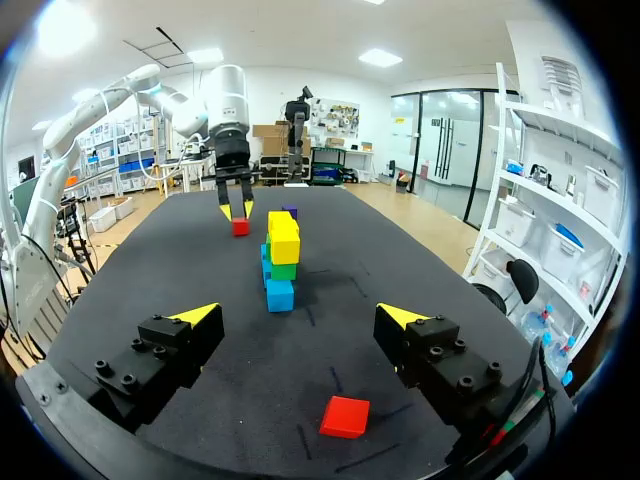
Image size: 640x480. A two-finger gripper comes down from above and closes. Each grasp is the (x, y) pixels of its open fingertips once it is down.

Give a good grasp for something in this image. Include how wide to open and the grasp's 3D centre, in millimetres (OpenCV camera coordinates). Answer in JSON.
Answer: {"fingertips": [[264, 248], [305, 248]], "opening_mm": 53, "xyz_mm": [-27, 19, 267]}

